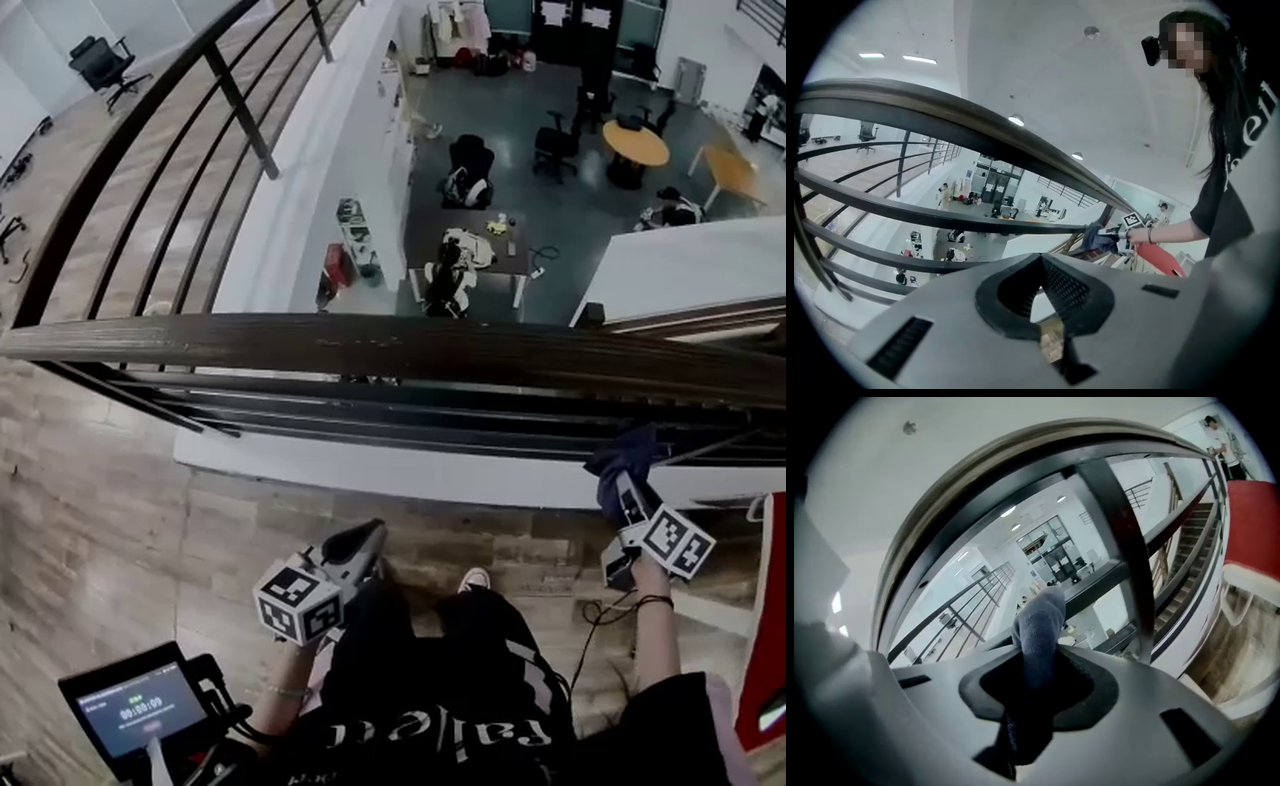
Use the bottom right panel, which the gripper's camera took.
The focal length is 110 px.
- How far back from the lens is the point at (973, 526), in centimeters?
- 14.3 cm
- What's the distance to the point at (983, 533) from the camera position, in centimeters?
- 556.0 cm
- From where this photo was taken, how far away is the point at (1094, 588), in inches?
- 7.6 in
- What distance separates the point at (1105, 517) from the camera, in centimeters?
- 16.3 cm
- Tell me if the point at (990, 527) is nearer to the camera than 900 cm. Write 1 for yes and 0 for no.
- 1
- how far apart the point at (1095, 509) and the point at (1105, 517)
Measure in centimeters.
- 2.3 cm
